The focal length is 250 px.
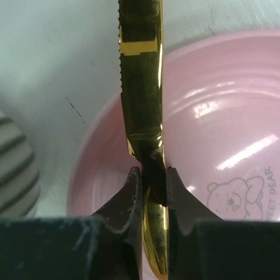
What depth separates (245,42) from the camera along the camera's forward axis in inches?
5.06

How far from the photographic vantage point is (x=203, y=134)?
14.8 centimetres

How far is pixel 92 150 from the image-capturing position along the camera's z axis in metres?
0.153

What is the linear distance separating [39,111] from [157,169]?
0.077 m

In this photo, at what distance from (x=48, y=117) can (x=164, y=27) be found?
3.23 inches

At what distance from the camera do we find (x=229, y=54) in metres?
0.131

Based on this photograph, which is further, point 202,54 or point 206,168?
point 206,168

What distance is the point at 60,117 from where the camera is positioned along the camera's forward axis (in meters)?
0.149

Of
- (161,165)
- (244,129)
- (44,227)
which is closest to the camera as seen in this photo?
(44,227)

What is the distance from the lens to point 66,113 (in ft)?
0.485

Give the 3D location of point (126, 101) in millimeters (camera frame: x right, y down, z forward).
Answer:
(-6, -17, 112)

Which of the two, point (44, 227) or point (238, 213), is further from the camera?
point (238, 213)

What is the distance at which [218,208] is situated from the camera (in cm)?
16.2

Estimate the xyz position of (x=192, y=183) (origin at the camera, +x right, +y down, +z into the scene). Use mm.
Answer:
(33, 28, 158)

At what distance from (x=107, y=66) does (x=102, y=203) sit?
8.5 cm

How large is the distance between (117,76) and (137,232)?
8.8 cm

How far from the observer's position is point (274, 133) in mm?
145
